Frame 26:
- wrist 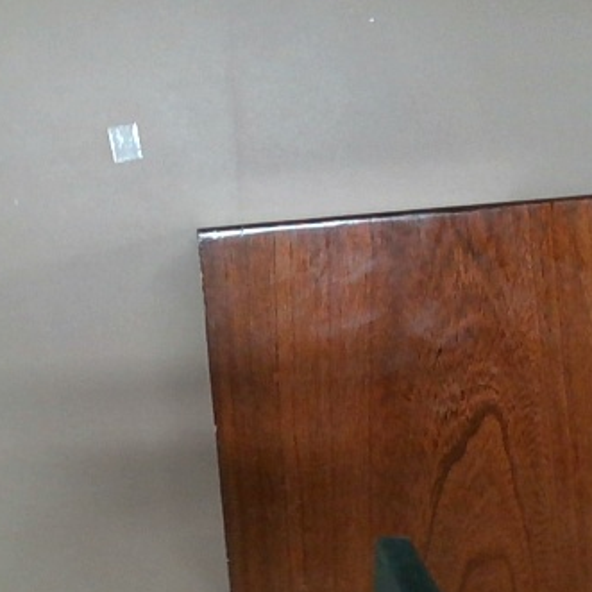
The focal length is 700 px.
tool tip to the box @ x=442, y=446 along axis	22.7 centimeters
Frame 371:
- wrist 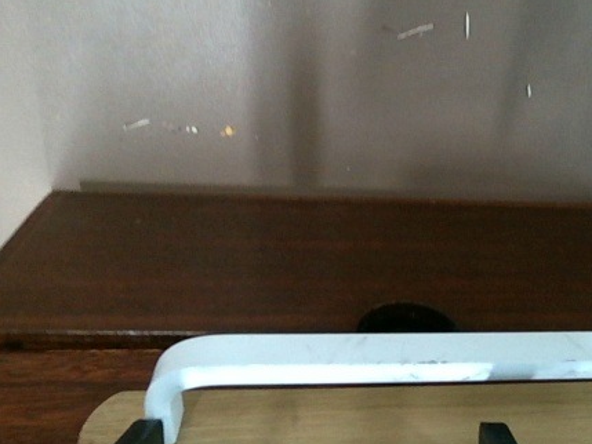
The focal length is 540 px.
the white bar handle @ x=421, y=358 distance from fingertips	4.4 centimeters
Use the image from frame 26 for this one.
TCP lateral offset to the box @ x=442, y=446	14.0 centimeters to the right
